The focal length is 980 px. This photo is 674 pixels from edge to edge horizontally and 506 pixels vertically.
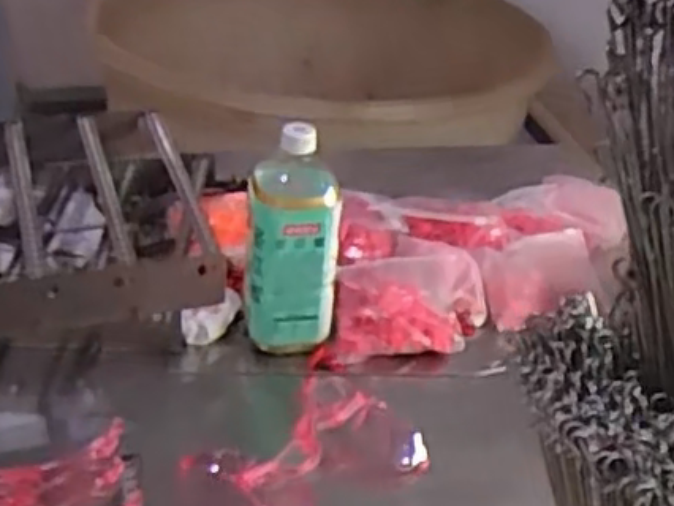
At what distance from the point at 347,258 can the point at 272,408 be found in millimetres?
208

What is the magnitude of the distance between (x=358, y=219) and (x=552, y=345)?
629mm

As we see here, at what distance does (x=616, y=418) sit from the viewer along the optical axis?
1.401 ft

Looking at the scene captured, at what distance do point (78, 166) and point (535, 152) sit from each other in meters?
0.62

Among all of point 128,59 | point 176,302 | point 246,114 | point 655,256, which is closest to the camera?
point 655,256

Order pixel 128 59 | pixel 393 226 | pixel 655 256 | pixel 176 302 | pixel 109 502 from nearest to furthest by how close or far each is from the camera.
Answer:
pixel 655 256, pixel 109 502, pixel 176 302, pixel 393 226, pixel 128 59

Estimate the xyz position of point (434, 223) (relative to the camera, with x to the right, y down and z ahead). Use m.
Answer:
(0.105, -0.032, 1.062)

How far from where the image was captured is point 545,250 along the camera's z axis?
1092mm

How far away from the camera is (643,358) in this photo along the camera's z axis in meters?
0.48

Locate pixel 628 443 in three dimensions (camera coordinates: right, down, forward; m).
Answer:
(0.121, 0.079, 0.409)

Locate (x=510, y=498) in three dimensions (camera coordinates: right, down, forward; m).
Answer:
(0.145, 0.206, 0.827)

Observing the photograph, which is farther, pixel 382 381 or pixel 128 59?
pixel 128 59

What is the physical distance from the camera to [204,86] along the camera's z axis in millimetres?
1546

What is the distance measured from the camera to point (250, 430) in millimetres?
904

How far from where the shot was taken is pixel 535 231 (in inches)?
44.07

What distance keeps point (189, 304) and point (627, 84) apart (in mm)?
570

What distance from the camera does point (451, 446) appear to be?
2.876ft

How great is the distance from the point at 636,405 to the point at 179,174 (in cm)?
70.0

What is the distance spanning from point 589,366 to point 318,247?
0.46m

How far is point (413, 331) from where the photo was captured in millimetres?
960

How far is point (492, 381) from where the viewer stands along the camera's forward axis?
952mm

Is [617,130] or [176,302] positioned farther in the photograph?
[176,302]

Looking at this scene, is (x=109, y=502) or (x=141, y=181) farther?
(x=141, y=181)
